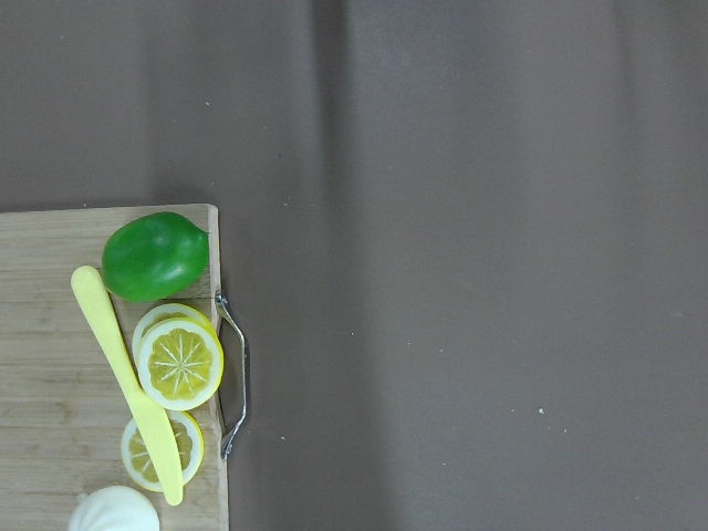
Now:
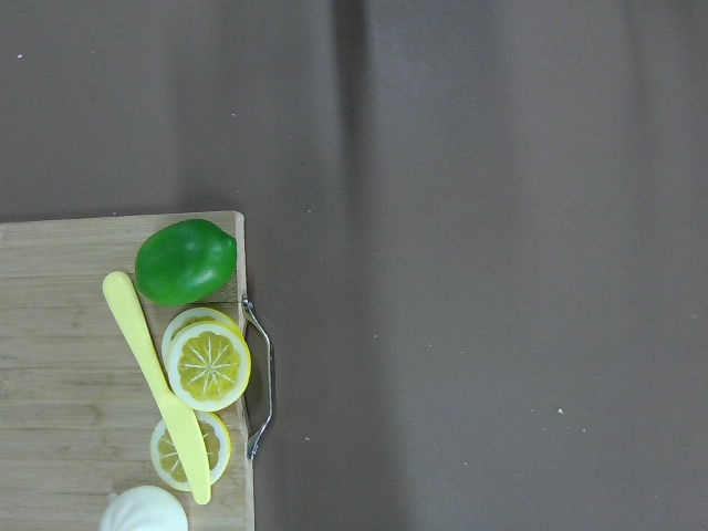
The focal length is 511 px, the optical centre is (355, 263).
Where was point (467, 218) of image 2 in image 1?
[448, 213]
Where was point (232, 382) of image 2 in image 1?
[204, 380]
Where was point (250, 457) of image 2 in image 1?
[224, 457]
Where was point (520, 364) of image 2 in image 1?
[500, 363]
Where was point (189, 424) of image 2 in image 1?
[160, 423]
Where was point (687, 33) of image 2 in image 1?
[676, 23]
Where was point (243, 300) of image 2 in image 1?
[217, 296]
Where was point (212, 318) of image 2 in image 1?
[184, 314]
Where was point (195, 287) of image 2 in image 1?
[164, 282]
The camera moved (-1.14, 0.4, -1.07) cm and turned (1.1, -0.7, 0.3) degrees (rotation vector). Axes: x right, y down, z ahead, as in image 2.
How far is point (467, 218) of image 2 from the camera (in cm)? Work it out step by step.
Match in image 1: (448, 213)
Lens distortion: small
With the camera's turn undone = (448, 213) rotated by (-1.1, 0.7, -0.3) degrees = (454, 222)
Shift in x = 454 - 467 = -13 px
Pixels from centre = 454 - 355 = 99 px
Depth = (focal length * move right - pixels from centre * move ahead) / shift = (511 * (-1.14) - 99 * (-1.07)) / (-13) = (-582.54 - (-105.93)) / (-13) = -476.61 / (-13) = 36.7 cm
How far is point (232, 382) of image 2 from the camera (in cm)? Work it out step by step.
Match in image 1: (204, 380)
Lens distortion: small
With the camera's turn undone = (204, 380) rotated by (-1.1, 0.7, -0.3) degrees = (211, 391)
Shift in x = 211 - 232 = -21 px
Pixels from centre = 211 - 355 = -144 px
Depth = (focal length * move right - pixels from centre * move ahead) / shift = (511 * (-1.14) - (-144) * (-1.07)) / (-21) = (-582.54 - 154.08) / (-21) = -736.62 / (-21) = 35.1 cm
